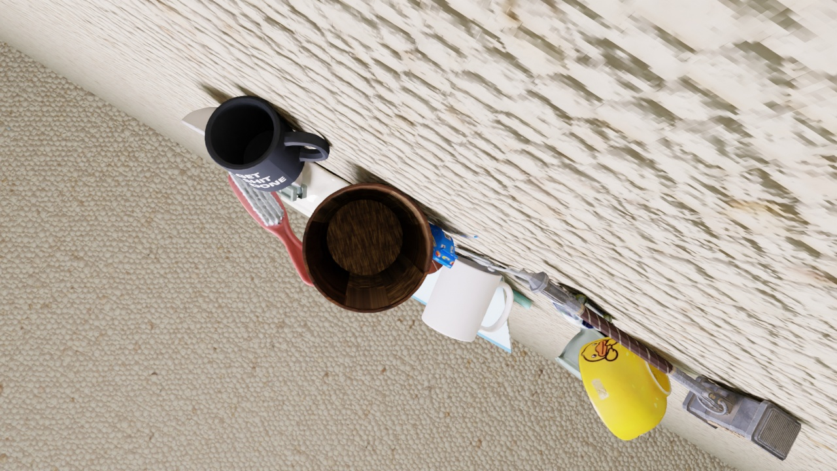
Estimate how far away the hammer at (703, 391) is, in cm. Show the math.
Edges: (530, 289), (795, 440)
Physical size across the line of sight ≈ 29.9 cm
Size in pixels = sqrt((795 - 530)^2 + (440 - 289)^2) = 305 px
Focal length ≈ 600 px
Distance = focal length * physical size / size in pixels = 600 * 29.9 / 305 = 58.8 cm
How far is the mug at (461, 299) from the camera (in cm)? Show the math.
Edges: (433, 287), (508, 318)
Physical size across the line of sight ≈ 10.4 cm
Size in pixels = sqrt((508 - 433)^2 + (318 - 287)^2) = 81 px
Distance = focal length * physical size / size in pixels = 600 * 10.4 / 81 = 77.0 cm
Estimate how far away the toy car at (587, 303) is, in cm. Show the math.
Edges: (570, 289), (610, 321)
Physical size across the line of sight ≈ 5.3 cm
Size in pixels = sqrt((610 - 570)^2 + (321 - 289)^2) = 51 px
Distance = focal length * physical size / size in pixels = 600 * 5.3 / 51 = 62.4 cm
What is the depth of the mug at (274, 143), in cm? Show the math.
Edges: (212, 113), (301, 172)
Physical size across the line of sight ≈ 10.2 cm
Size in pixels = sqrt((301 - 212)^2 + (172 - 113)^2) = 107 px
Distance = focal length * physical size / size in pixels = 600 * 10.2 / 107 = 57.2 cm
